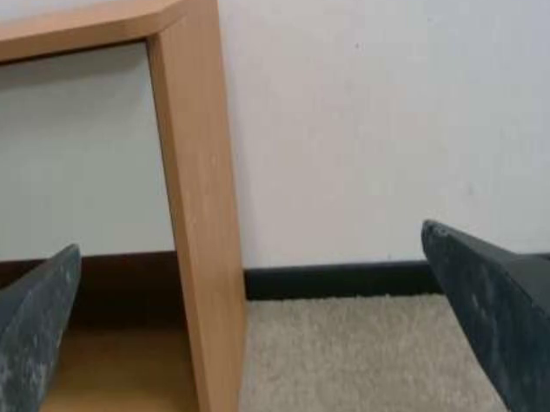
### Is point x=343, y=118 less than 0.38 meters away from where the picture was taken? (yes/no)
no

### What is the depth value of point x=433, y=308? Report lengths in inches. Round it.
Maybe 31 inches.

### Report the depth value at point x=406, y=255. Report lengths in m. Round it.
Its depth is about 0.80 meters.

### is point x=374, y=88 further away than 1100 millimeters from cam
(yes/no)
no

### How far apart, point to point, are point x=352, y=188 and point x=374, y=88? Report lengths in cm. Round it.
Somewhere around 13 centimeters.

